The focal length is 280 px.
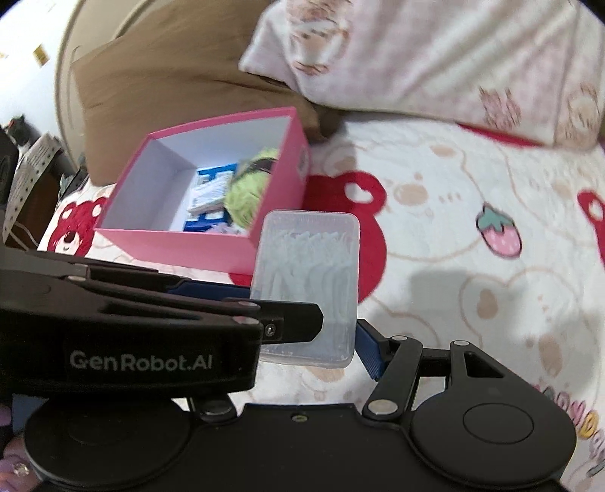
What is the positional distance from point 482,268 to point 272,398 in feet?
0.934

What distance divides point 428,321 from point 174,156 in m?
0.489

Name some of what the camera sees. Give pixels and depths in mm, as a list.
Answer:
- smooth brown cushion (182, 80): 378 mm

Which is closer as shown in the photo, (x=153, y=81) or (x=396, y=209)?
(x=396, y=209)

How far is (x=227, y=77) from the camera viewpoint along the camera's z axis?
1.187 ft

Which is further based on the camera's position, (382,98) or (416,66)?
(382,98)

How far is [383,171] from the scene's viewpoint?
1.232 feet

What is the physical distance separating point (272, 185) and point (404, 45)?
0.279 metres

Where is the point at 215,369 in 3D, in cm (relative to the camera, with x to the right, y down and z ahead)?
(-2.0, 2.6, 6.4)

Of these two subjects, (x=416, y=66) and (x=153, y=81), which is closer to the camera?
(x=416, y=66)

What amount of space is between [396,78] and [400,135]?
3.71 inches

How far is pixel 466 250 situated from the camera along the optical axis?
29.9 centimetres

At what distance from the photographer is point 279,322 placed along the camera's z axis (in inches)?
4.04

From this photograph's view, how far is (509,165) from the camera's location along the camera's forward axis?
0.317 m

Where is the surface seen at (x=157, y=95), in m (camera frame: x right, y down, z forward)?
(-0.259, -0.308, 0.402)

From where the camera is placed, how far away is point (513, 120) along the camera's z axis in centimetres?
30.7

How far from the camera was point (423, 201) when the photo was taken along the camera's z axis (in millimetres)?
342

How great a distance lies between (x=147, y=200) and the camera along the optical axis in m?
0.437
